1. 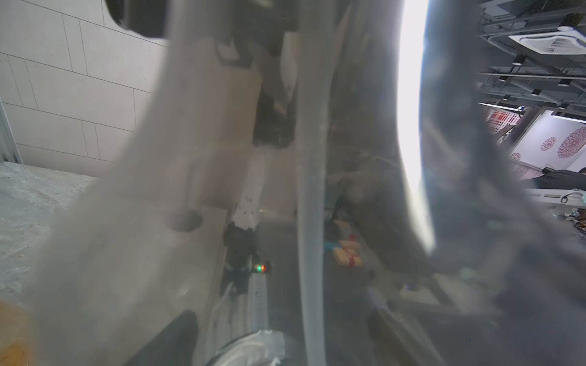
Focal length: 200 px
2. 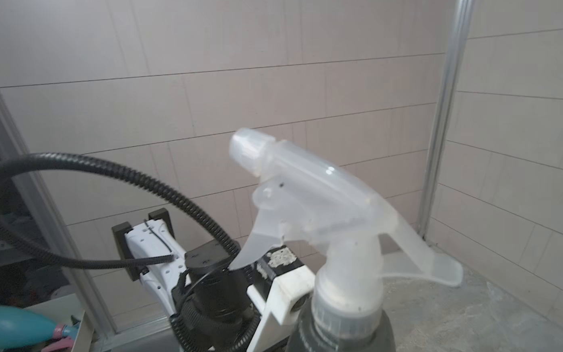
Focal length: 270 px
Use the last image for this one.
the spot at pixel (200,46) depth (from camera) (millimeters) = 591
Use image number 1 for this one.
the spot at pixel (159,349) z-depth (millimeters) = 69
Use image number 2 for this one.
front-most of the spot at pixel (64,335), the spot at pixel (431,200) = spot at pixel (64,335)
